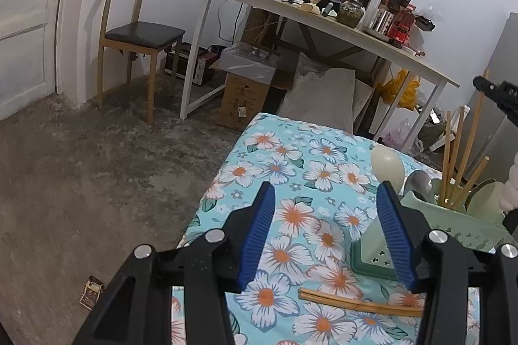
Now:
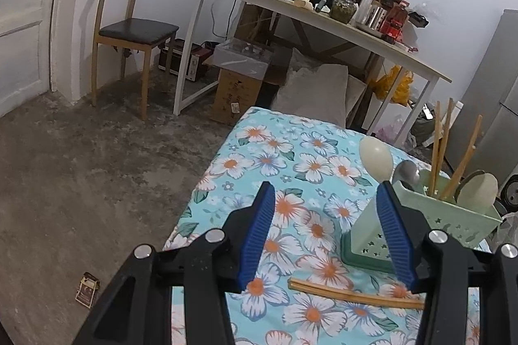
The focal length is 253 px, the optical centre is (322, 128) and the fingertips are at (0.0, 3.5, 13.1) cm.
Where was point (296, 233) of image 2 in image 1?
[306, 243]
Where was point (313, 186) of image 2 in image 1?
[322, 194]
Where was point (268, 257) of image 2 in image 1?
[278, 267]
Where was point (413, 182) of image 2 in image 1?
[425, 192]
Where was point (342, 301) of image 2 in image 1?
[352, 310]
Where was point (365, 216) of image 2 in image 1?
[375, 225]
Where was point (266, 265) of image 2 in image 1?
[277, 275]
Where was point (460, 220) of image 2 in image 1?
[470, 229]
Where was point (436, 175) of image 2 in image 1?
[447, 184]
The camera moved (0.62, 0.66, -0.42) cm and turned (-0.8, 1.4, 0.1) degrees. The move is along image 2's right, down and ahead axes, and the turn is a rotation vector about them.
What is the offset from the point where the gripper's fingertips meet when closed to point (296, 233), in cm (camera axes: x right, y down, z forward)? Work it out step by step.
Same point in image 1: (306, 243)
Lens distortion: small
Corrected for the turn = (306, 243) rotated by (0.8, -1.4, -0.1) degrees = (300, 239)
Disparity in y = 239 − 233 = 6 px, too small to triangulate
Depth ≈ 29.8 cm
Right of the camera ≈ -3.2 cm
Down from the camera ≈ 13.3 cm
From the fingertips = (right, down, depth) − fingertips = (-3.2, 13.3, 29.8) − (0.0, 3.5, 13.1) = (-3.2, 9.8, 16.7) cm
Would closing now pinch that exact spot? no
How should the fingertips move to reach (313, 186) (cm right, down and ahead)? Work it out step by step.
Same point in image 1: (322, 194)
Lens distortion: small
Corrected for the turn = (322, 194) rotated by (0.8, -1.4, -0.1) degrees = (316, 190)
Disparity in y = 190 − 186 = 4 px, too small to triangulate
Depth ≈ 39.2 cm
Right of the camera ≈ -1.5 cm
Down from the camera ≈ 9.3 cm
From the fingertips = (right, down, depth) − fingertips = (-1.5, 9.3, 39.2) − (0.0, 3.5, 13.1) = (-1.5, 5.8, 26.1) cm
Would closing now pinch that exact spot? no
